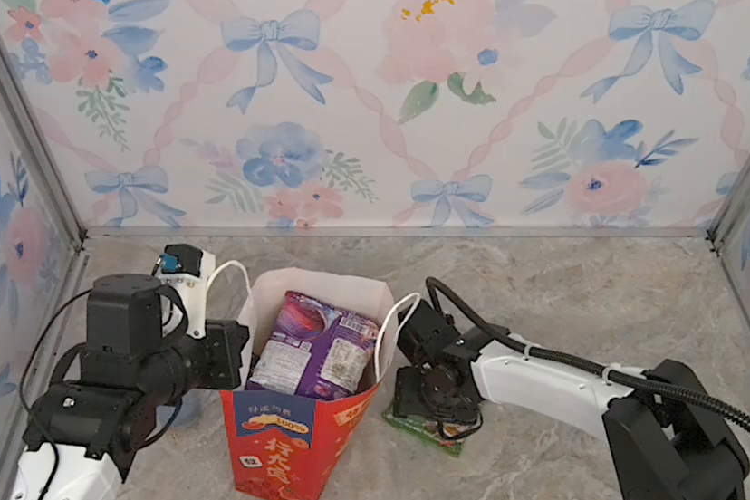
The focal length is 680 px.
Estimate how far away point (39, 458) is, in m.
0.494
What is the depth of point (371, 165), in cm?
115.6
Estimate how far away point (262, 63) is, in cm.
102.2
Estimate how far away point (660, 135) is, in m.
1.116
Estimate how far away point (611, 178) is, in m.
1.181
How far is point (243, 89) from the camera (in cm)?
104.6
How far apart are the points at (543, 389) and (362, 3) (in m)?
0.614
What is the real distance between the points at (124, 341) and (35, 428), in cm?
9.3
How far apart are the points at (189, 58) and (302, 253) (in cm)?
37.2
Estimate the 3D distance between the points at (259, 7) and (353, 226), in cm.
42.9
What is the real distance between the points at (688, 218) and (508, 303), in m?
0.420
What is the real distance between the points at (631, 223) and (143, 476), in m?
0.954
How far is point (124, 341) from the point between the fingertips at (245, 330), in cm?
22.5
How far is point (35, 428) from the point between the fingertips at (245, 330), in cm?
29.3
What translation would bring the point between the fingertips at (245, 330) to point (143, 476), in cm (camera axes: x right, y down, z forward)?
-16.9, 21.0, 16.4
